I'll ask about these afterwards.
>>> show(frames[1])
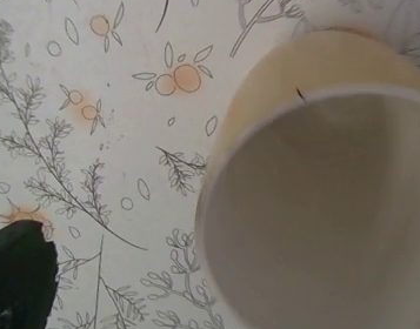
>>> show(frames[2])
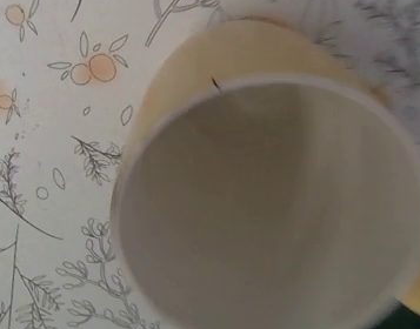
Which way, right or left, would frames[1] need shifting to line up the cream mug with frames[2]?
left
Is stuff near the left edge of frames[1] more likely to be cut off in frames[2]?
yes
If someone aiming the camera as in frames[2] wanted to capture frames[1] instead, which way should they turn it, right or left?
left
